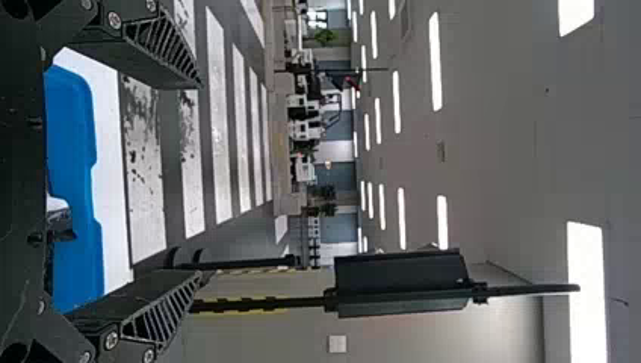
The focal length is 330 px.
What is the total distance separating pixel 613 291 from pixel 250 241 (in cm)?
393.0

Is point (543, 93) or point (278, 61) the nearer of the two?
point (543, 93)

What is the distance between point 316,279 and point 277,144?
15.938ft

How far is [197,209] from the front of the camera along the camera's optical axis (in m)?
2.890

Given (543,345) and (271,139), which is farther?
(271,139)

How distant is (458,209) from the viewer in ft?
13.025

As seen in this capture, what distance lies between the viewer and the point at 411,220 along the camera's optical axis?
20.036 ft

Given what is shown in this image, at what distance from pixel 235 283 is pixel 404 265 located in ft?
5.576

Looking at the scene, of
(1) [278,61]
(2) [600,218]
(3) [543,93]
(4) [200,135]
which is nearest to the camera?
(2) [600,218]

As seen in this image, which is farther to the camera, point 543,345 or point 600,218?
point 543,345

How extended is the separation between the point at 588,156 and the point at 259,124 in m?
4.769

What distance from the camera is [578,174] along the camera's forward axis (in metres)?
2.026

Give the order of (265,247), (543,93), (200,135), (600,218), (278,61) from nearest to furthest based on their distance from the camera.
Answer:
(600,218)
(543,93)
(200,135)
(265,247)
(278,61)

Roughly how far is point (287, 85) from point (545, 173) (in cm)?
559.6

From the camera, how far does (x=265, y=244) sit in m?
5.720

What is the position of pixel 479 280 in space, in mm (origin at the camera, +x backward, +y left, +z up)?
(-2727, -1334, -842)

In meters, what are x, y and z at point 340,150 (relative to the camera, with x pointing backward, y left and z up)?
(-12.329, -0.753, 1.121)

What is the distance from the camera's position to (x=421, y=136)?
17.812ft

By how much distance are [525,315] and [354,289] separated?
1563mm

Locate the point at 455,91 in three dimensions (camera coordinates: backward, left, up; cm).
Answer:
(-391.9, -162.2, 106.9)

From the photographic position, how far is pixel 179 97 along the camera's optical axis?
103.60 inches

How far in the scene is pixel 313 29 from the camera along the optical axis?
1126.4 cm

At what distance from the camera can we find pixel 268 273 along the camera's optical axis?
10.653 ft
